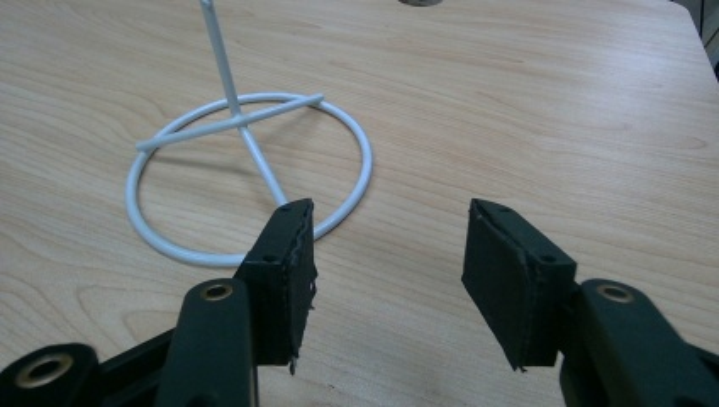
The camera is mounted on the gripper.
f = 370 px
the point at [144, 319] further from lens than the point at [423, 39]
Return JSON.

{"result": false}

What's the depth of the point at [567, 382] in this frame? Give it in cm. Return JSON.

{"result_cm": 7.0}

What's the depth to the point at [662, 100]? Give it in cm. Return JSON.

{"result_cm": 25.0}

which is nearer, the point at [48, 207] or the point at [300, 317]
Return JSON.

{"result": "point at [300, 317]"}

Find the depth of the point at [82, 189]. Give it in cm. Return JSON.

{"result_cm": 20.1}

